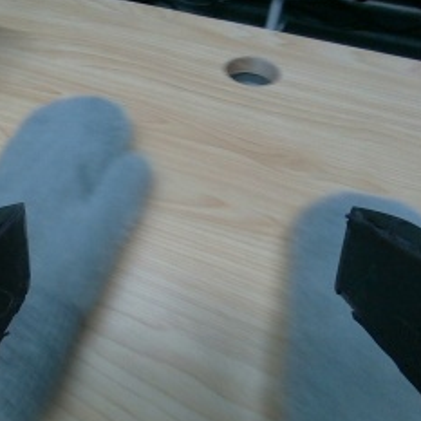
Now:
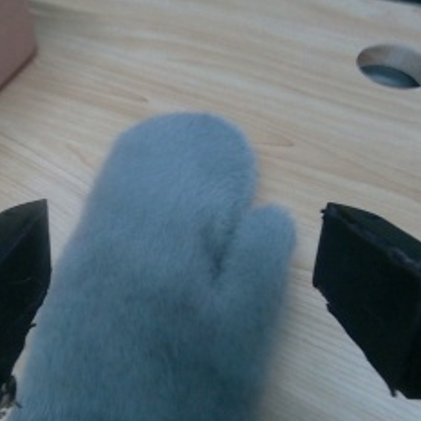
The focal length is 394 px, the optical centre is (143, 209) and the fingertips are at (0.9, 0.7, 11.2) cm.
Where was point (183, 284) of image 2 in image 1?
[59, 196]
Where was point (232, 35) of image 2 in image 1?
[134, 48]
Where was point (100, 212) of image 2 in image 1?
[7, 156]
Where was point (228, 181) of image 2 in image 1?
[104, 138]
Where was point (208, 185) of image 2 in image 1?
[89, 139]
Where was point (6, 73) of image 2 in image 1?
out of view
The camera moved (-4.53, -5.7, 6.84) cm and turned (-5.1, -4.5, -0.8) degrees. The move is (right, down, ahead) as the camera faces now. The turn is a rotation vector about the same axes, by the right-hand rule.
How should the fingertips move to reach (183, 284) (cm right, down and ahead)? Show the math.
In image 1: (59, 196)
Lens distortion: small
Without the rotation = (59, 196) rotated by (5.1, 4.5, 0.8) degrees = (91, 160)
Disparity in y = 160 - 284 = -124 px
Pixels from centre = 160 - 209 = -49 px
Depth = (focal length · move down - pixels from centre · move ahead) / disparity = (394 · (-5.7) - (-49) · 6.84) / (-124) = (-2245.8 - (-335.16)) / (-124) = -1910.64 / (-124) = 15.4 cm
Right of the camera = (x - centre x) · depth / focal length = (183 - 143) · 15.4 / 394 = 1.6 cm
Down from the camera = (y - centre y) · depth / focal length = (284 - 209) · 15.4 / 394 = 2.9 cm
Offset = (right, down, depth) - fingertips = (1.6, 2.9, 15.4) - (0.9, 0.7, 11.2) = (0.7, 2.2, 4.2) cm
Would the fingertips close on that exact spot? no
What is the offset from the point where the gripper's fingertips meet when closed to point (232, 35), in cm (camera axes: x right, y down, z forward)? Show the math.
In image 1: (134, 48)
Lens distortion: small
Without the rotation = (134, 48) rotated by (5.1, 4.5, 0.8) degrees = (168, 5)
Disparity in x = 168 - 232 = -64 px
Pixels from centre = 168 - 143 = 25 px
Depth = (focal length · move right - pixels from centre · move ahead) / disparity = (394 · (-4.53) - 25 · 6.84) / (-64) = (-1784.82 - 171) / (-64) = -1955.82 / (-64) = 30.6 cm
Right of the camera = (x - centre x) · depth / focal length = (232 - 143) · 30.6 / 394 = 6.9 cm
Down from the camera = (y - centre y) · depth / focal length = (35 - 209) · 30.6 / 394 = -13.5 cm
Offset = (right, down, depth) - fingertips = (6.9, -13.5, 30.6) - (0.9, 0.7, 11.2) = (6.0, -14.2, 19.4) cm
Would the fingertips close on that exact spot? no
